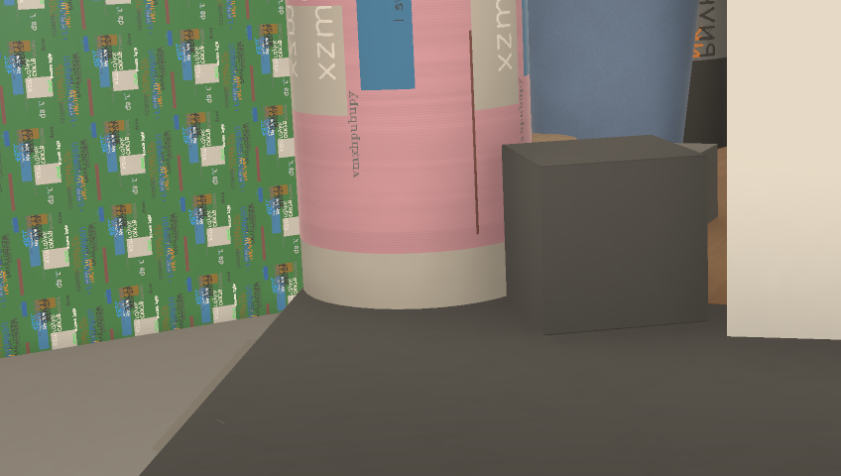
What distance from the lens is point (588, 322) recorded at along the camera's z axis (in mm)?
343

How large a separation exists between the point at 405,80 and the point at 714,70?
0.29 meters

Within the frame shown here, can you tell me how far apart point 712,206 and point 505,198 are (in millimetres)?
122

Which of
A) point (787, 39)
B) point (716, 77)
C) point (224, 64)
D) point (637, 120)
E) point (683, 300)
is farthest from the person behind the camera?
point (224, 64)

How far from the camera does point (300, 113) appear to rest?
1.251ft

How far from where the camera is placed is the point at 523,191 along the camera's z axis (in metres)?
0.35

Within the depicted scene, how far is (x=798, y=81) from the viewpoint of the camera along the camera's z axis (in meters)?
0.32

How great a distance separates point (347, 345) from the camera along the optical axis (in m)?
0.34

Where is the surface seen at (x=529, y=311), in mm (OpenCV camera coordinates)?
(27, 19, 357)

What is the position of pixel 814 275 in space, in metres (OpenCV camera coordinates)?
(0.091, 0.009, 0.327)

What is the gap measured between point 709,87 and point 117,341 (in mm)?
3472

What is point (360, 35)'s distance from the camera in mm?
361

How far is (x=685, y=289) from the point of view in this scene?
1.135ft

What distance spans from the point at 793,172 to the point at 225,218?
378.4 centimetres

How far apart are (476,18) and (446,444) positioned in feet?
0.44

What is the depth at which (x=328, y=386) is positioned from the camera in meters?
0.31

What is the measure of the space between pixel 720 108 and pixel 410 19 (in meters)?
0.30

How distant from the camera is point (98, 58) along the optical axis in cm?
381.6

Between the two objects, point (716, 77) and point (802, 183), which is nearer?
point (802, 183)

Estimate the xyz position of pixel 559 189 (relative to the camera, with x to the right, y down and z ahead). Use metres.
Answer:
(0.033, -0.011, 0.336)

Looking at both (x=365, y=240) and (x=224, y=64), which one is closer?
(x=365, y=240)

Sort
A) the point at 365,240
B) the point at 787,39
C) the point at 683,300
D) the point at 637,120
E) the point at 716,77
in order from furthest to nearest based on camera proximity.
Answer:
1. the point at 716,77
2. the point at 637,120
3. the point at 365,240
4. the point at 683,300
5. the point at 787,39
